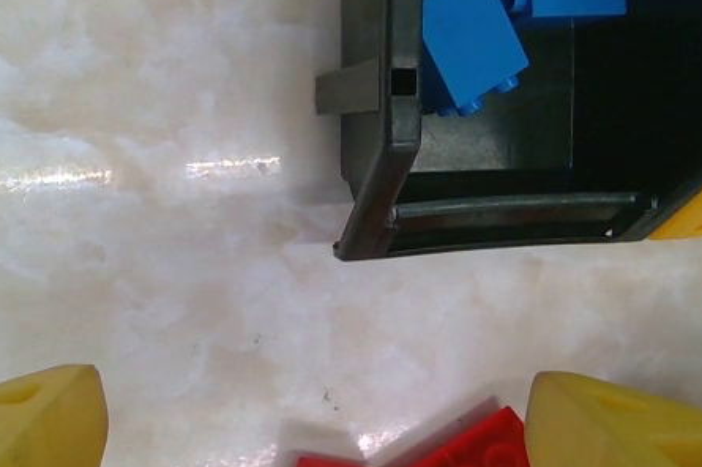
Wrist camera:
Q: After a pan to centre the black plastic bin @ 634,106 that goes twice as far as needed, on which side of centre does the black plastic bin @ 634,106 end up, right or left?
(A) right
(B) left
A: (B) left
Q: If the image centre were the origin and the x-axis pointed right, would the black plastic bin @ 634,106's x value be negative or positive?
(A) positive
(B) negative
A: (A) positive
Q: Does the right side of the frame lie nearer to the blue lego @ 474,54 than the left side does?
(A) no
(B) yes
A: (B) yes
